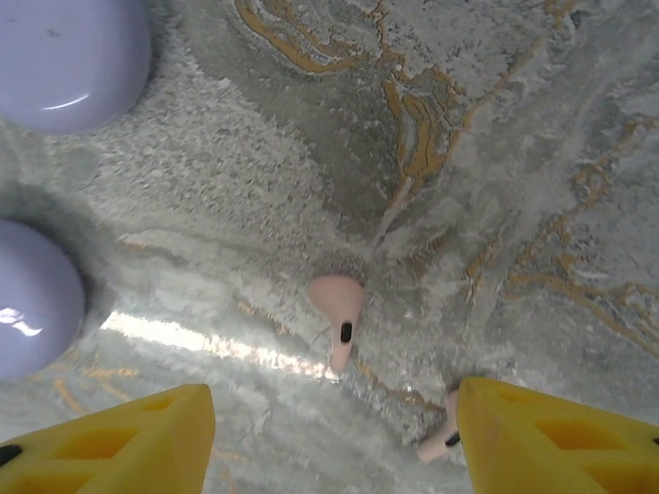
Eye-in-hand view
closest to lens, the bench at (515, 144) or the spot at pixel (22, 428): bench at (515, 144)
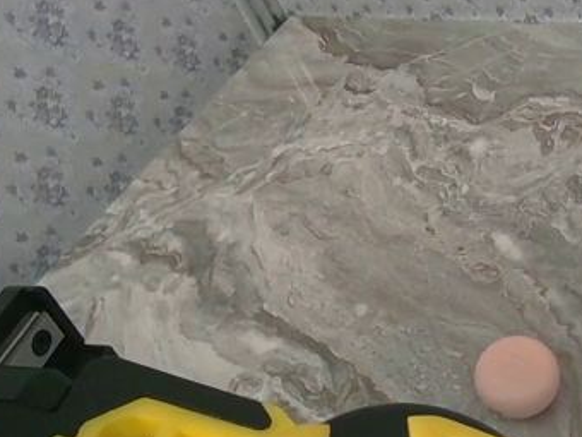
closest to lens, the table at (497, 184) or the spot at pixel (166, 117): table at (497, 184)
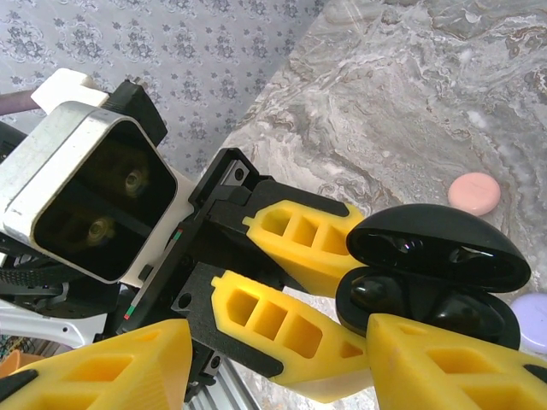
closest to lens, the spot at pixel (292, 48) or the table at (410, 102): table at (410, 102)
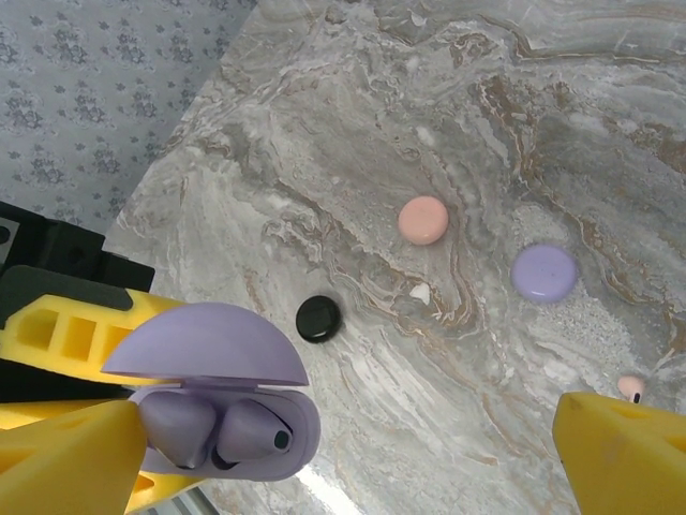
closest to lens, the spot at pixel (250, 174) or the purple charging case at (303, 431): purple charging case at (303, 431)
